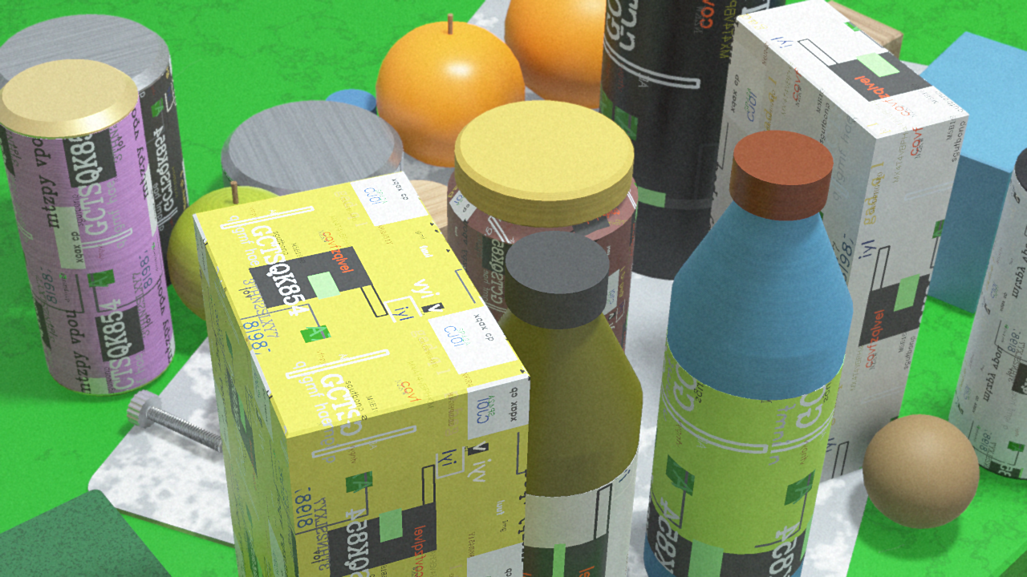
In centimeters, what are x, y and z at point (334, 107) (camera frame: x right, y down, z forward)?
(-8.6, -8.8, 76.7)

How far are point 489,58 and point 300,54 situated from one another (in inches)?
6.58

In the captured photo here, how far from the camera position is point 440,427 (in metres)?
0.40

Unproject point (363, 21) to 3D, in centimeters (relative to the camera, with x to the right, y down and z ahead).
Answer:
(-8.6, -15.4, 91.2)

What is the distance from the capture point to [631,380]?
47.9 cm

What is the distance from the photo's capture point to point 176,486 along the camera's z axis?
0.61 meters

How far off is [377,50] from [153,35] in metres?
0.23

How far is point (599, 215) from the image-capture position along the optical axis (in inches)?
21.93

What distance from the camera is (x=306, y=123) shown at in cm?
75.5

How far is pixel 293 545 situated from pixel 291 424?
0.04m

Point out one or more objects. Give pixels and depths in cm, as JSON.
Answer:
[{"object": "bolt", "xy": [153, 412], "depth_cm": 63.2}, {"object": "ball", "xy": [920, 471], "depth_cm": 57.8}]

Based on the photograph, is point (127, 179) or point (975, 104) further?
point (975, 104)

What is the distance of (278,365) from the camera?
406mm

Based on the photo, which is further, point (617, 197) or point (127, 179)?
point (127, 179)

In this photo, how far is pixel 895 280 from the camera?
0.57 meters

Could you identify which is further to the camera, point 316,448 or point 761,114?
point 761,114

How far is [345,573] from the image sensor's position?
0.42 m

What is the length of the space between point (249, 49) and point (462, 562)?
509 mm
